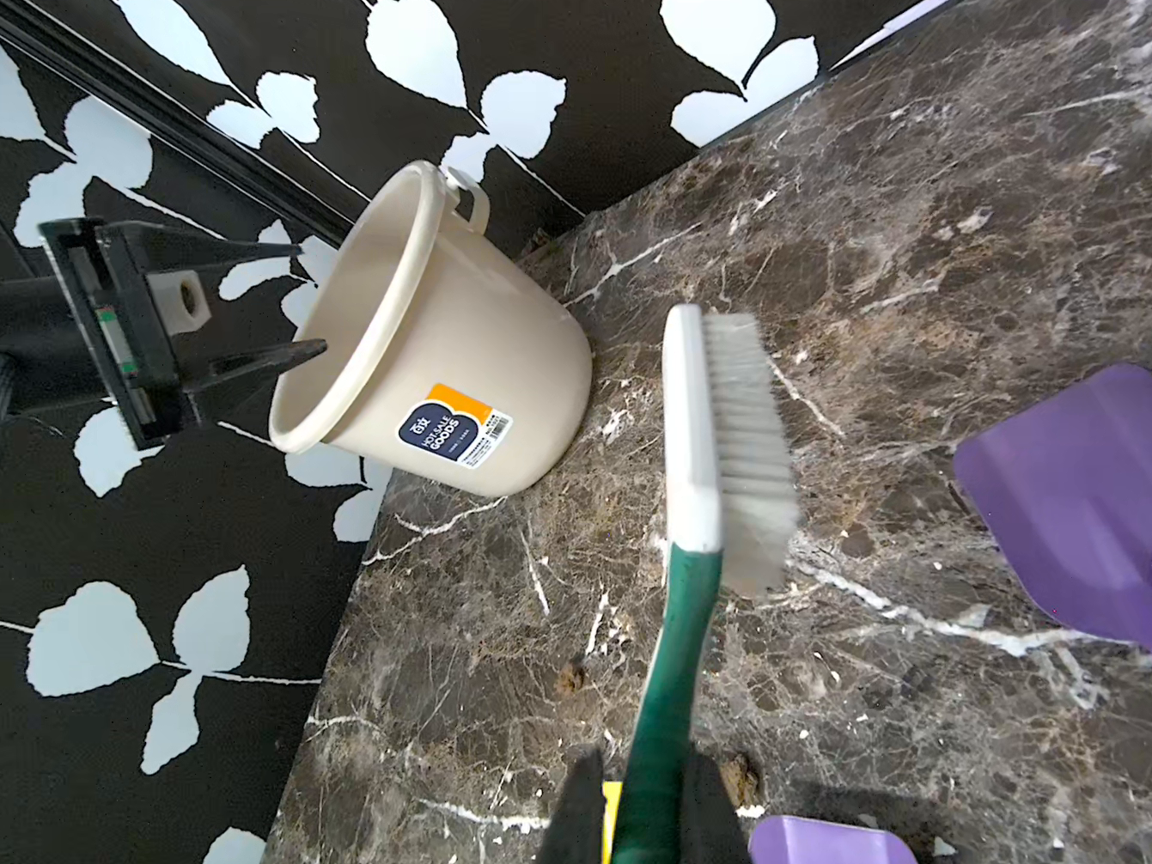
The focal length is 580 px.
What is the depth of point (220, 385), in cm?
30.2
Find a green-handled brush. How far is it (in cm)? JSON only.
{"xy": [734, 514], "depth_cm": 12.6}
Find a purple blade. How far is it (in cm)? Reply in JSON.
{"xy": [1089, 478], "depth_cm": 22.1}
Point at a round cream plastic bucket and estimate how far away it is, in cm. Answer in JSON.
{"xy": [448, 378], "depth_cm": 38.2}
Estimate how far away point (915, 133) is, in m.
0.355
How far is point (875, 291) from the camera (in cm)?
33.3
